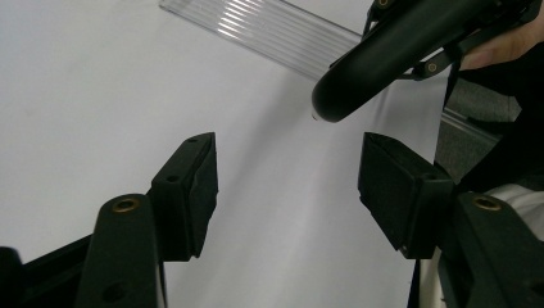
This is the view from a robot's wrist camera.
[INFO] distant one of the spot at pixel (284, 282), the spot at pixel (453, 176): the spot at pixel (453, 176)
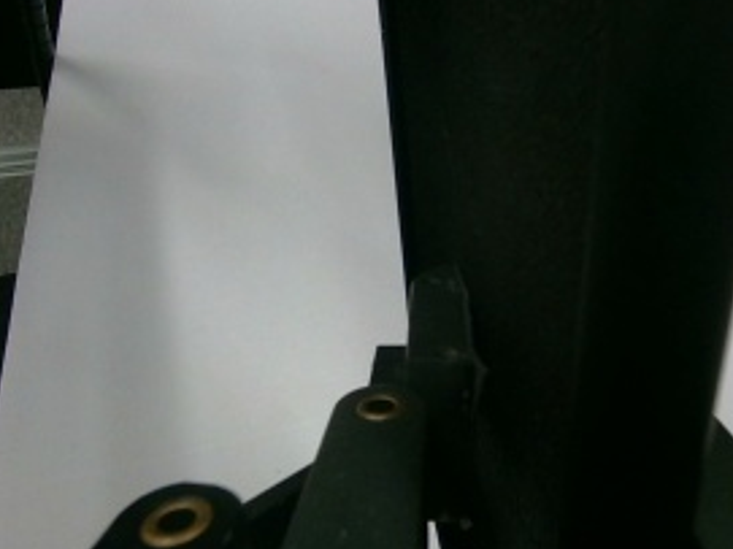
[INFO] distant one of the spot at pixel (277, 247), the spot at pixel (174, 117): the spot at pixel (174, 117)
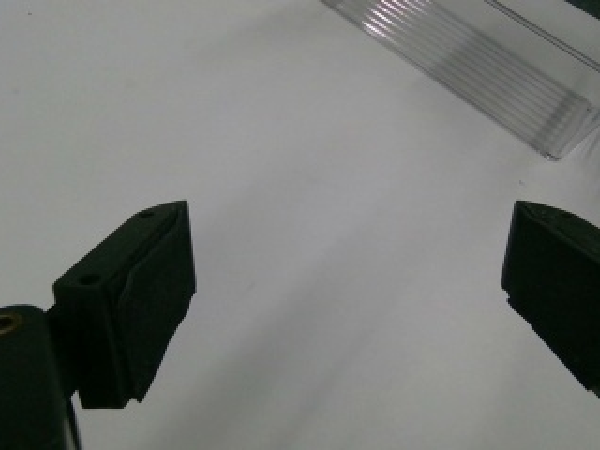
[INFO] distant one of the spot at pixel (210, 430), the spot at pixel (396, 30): the spot at pixel (396, 30)
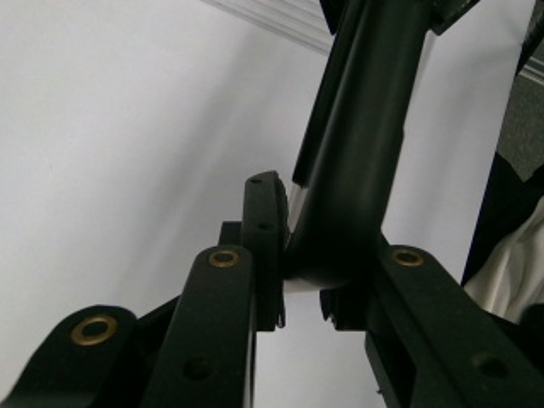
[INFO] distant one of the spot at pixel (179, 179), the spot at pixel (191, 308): the spot at pixel (179, 179)
